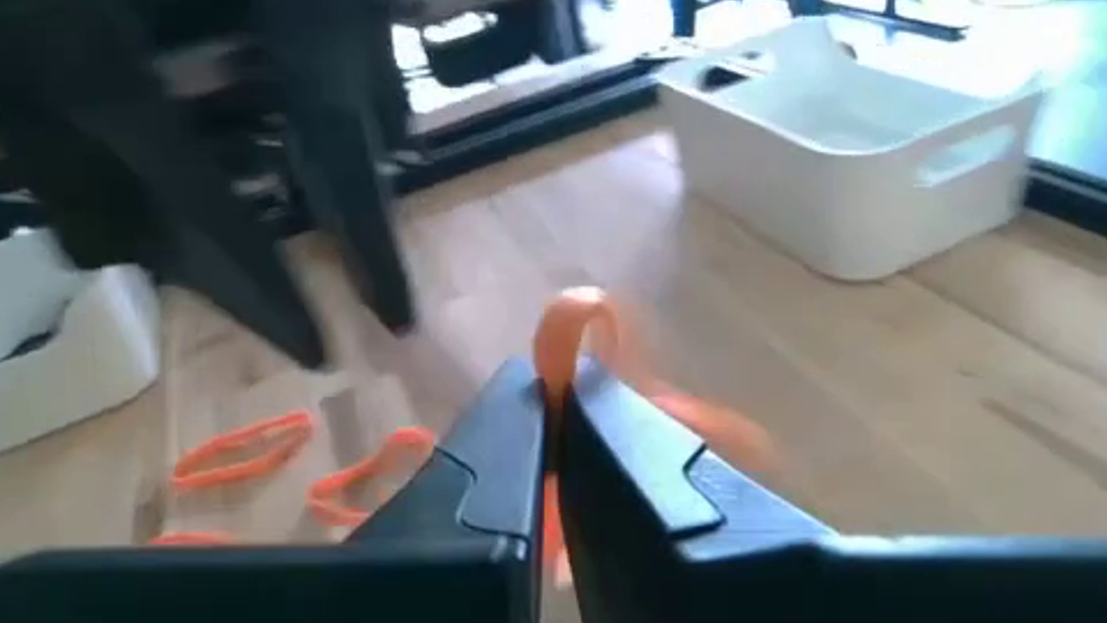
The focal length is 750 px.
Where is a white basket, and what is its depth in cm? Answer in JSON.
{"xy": [863, 162], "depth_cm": 35.3}
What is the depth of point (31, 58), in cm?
12.2
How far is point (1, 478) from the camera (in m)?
0.421
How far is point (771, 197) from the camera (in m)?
0.421
